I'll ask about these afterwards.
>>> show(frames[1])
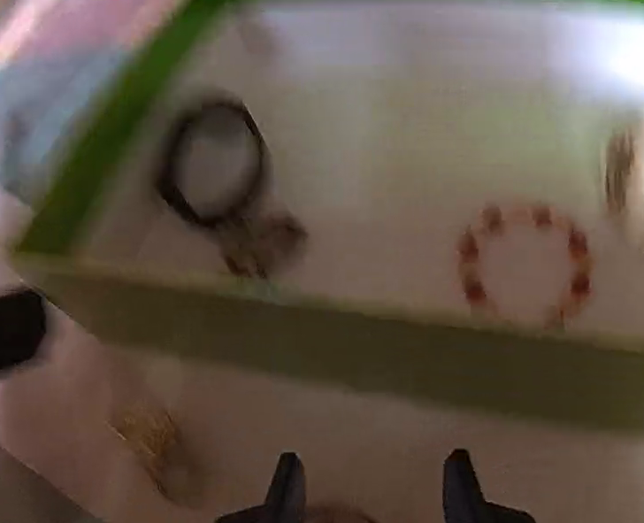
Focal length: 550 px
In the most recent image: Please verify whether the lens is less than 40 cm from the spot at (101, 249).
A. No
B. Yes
B
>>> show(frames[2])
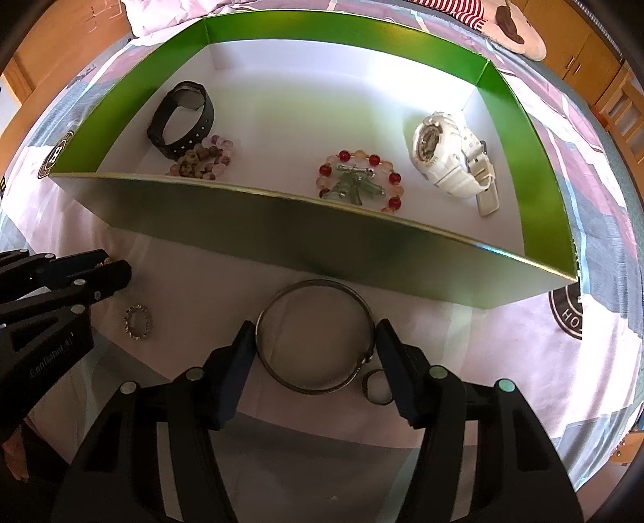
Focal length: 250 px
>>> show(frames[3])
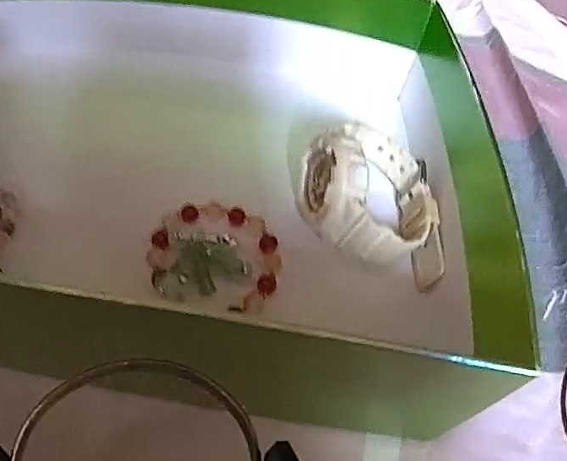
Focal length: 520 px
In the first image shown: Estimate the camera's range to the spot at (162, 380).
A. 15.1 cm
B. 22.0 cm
B
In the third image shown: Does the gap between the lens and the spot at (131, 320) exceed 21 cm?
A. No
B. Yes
A
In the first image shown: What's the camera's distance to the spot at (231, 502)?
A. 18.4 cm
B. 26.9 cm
A
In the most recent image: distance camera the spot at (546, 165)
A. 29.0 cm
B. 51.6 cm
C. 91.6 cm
A
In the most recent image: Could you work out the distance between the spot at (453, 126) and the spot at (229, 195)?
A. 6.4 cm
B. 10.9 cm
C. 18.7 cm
B
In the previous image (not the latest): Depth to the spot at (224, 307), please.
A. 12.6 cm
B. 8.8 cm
A
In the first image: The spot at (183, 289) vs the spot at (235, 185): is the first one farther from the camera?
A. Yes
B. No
B
